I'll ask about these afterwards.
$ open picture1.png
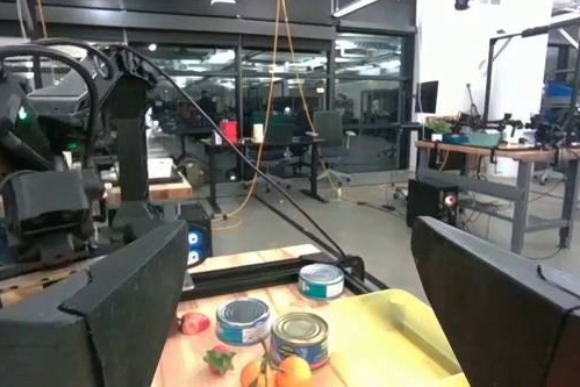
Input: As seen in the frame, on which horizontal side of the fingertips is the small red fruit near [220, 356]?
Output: Left.
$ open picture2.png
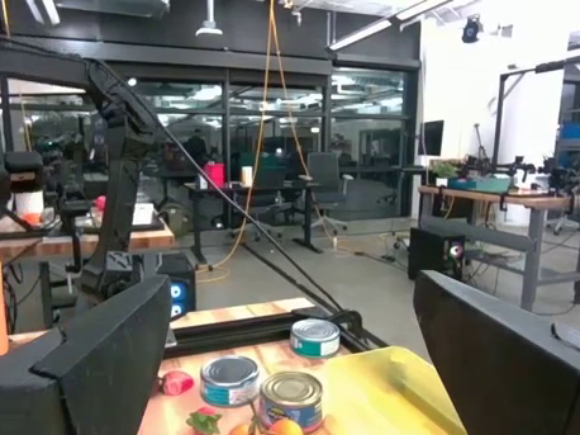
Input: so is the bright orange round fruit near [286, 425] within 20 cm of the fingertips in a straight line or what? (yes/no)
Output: No.
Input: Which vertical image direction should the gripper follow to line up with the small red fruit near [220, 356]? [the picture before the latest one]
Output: Down.
